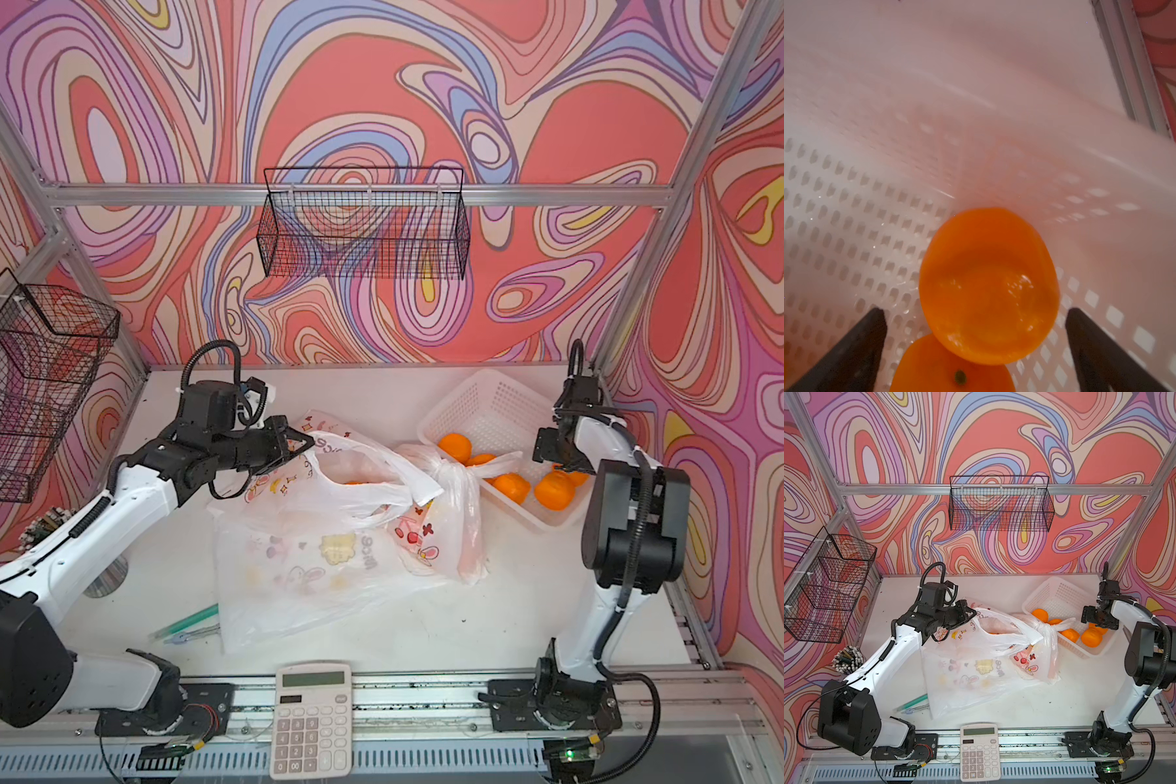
Less than 21 centimeters from the camera: is that where the orange @ (x=989, y=286) is?
Answer: Yes.
Compute the depth of point (x=1005, y=20) in camera coordinates. Answer in centimetres. No need to be exact. Digits only.
Answer: 17
How far do you reckon the orange @ (x=989, y=286) is from point (x=1030, y=29), in centimetres? No need to be exact. Digits only.
Answer: 17
Estimate how far from the lens point (x=859, y=191) is. Answer in centimetres. No need to be exact. Digits only.
Answer: 15
Give the 3D distance separating point (x=897, y=204) and point (x=993, y=357). Answer in centimetres. No need to be exact. Digits only.
Answer: 10
Quick check: how far is point (x=788, y=276) from point (x=1005, y=20), in centimetres? No need to be exact. Digits only.
Answer: 23
Could you estimate how far point (x=897, y=204) is from the camera, in centimetres? No need to be exact. Digits only.
Answer: 15
Give me the range from the camera to point (x=788, y=276). Answer in centimetres. No need to be exact. Digits only.
Answer: 15
